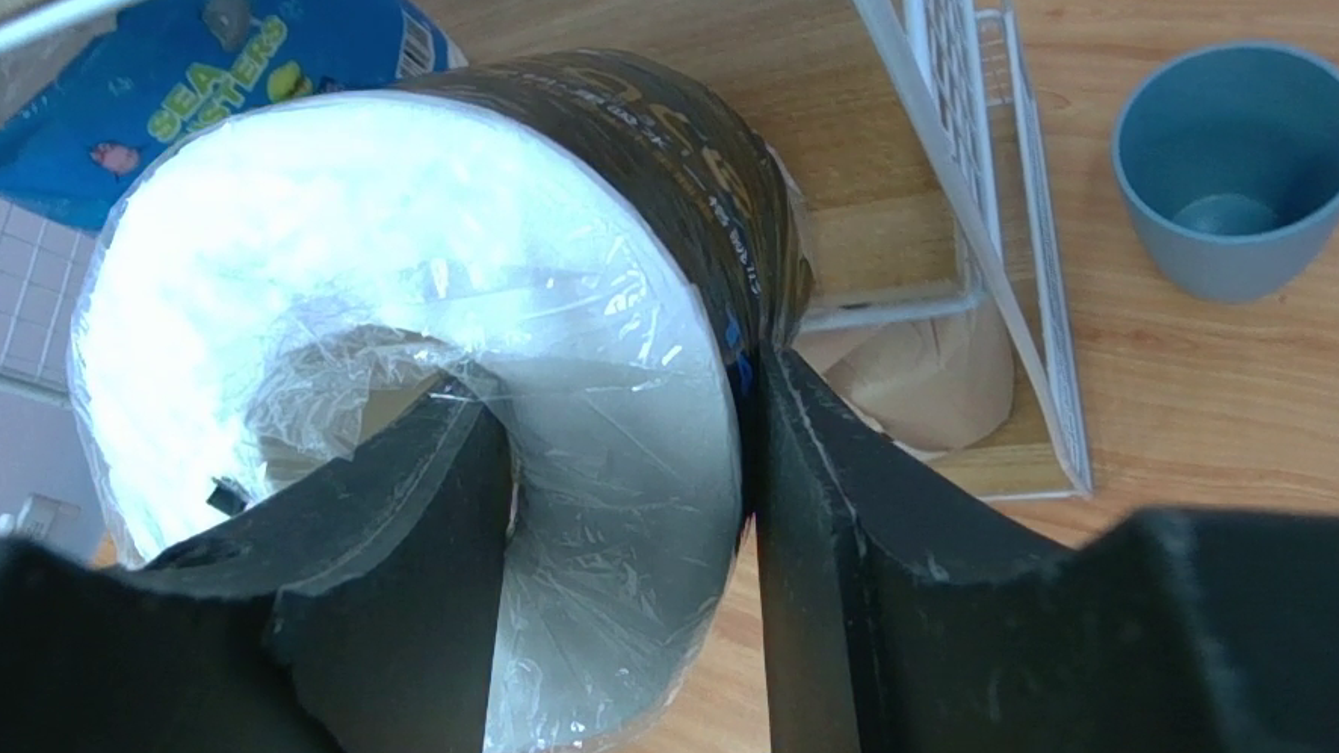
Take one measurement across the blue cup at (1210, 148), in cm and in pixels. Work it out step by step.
Actual size ≈ 8.1 cm
Edges: (1129, 100), (1337, 224)
Size in the image = √((1337 - 1129)² + (224 - 100)²) = 242 px
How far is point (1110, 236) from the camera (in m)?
0.447
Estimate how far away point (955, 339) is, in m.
0.336
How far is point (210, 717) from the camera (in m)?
0.050
